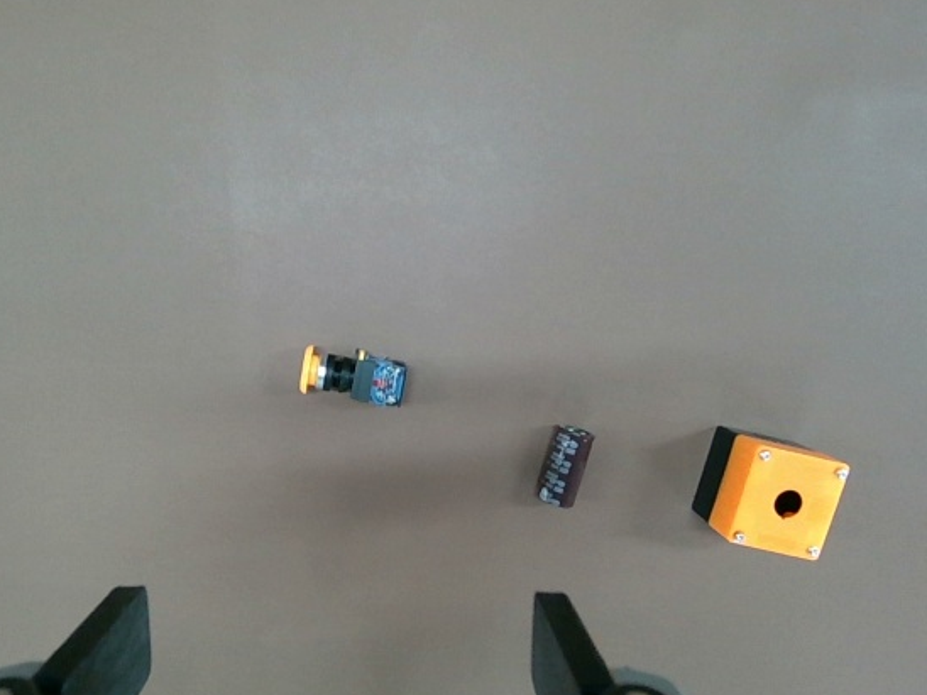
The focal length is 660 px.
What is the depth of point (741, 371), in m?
0.529
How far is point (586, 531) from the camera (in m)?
0.552
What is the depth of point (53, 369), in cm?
53.4
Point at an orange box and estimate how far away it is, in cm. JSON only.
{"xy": [767, 494], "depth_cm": 48.0}
